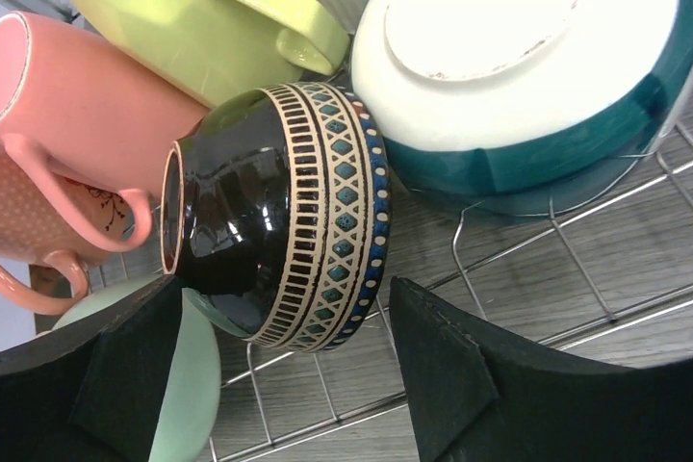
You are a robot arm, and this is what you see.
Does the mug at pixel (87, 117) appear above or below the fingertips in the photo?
Above
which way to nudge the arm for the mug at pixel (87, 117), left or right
Left
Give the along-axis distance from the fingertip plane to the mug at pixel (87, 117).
8.6 cm
